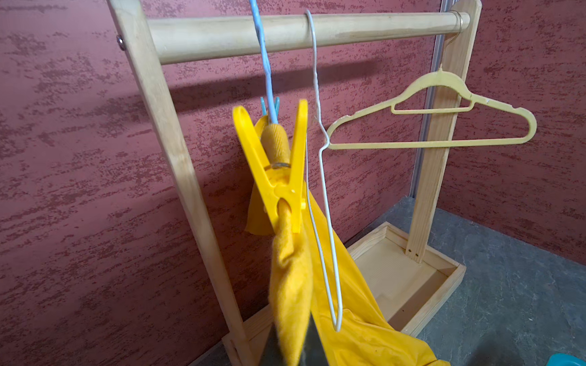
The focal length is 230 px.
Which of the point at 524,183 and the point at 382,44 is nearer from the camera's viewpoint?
the point at 382,44

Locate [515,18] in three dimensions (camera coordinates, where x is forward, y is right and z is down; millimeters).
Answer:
(596, 572, -396)

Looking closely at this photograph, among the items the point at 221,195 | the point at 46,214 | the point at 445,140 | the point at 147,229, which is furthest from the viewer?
the point at 445,140

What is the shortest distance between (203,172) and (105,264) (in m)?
0.191

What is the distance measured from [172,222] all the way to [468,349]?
632 millimetres

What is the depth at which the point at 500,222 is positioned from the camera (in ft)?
2.513

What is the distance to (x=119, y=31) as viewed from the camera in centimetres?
14.8

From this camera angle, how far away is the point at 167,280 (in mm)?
412

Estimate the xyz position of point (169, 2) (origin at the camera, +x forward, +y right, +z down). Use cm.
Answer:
(28.9, -15.5, -21.2)

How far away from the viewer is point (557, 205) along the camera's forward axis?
25.33 inches

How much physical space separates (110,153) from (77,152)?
0.106 feet

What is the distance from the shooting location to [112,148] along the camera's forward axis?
302mm

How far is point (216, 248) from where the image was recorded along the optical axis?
0.235 meters

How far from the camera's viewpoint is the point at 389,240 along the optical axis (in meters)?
0.734

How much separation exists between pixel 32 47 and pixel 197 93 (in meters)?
0.164

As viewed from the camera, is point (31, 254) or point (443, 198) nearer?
point (31, 254)

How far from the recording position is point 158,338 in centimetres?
44.0

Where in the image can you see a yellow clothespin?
(279, 175)
